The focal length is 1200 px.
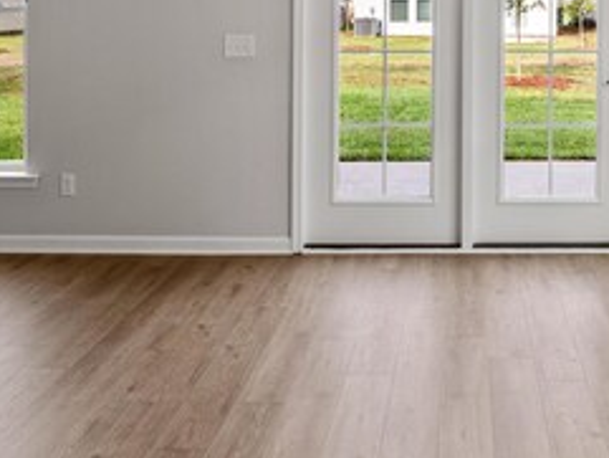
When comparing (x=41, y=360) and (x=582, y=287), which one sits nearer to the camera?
(x=41, y=360)

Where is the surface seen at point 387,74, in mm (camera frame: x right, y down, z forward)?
(470, -869, 6730)

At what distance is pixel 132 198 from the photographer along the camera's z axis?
22.4 ft

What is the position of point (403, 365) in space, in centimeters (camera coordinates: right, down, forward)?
(37, 51, 456)

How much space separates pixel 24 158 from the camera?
22.8 ft

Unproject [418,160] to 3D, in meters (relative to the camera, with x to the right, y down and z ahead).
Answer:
(0.64, -0.39, 6.78)

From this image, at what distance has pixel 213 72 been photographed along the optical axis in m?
6.69

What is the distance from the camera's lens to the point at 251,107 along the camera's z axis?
264 inches

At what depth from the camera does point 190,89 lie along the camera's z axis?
671cm

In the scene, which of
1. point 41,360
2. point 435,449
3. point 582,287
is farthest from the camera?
point 582,287

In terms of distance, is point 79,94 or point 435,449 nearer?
point 435,449

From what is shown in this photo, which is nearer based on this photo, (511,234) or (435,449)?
(435,449)

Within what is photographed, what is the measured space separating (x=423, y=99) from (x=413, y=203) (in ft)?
1.93

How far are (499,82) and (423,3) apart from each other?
2.01ft

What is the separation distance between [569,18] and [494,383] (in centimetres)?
302

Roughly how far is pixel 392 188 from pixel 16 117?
2225mm

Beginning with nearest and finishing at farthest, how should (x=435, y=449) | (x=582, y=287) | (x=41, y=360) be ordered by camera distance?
1. (x=435, y=449)
2. (x=41, y=360)
3. (x=582, y=287)

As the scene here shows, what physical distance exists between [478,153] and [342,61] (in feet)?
3.03

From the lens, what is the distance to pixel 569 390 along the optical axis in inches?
166

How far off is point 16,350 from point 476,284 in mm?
2308

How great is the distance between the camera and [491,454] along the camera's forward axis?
359 cm

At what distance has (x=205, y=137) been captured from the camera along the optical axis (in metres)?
6.74

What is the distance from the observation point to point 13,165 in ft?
22.9
